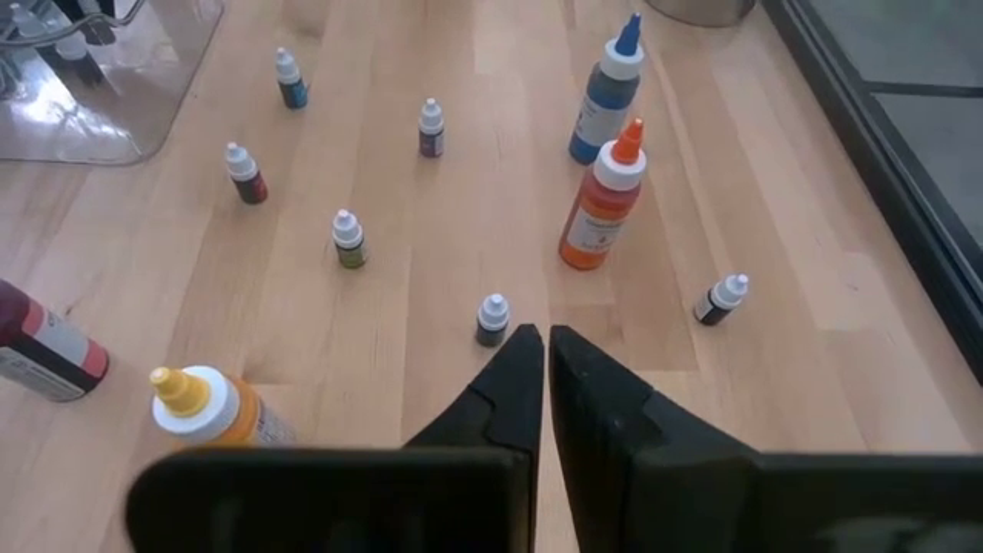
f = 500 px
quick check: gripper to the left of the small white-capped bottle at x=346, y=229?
nope
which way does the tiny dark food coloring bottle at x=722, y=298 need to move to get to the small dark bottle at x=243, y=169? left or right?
left
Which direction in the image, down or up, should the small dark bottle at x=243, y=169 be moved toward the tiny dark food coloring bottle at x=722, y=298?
down
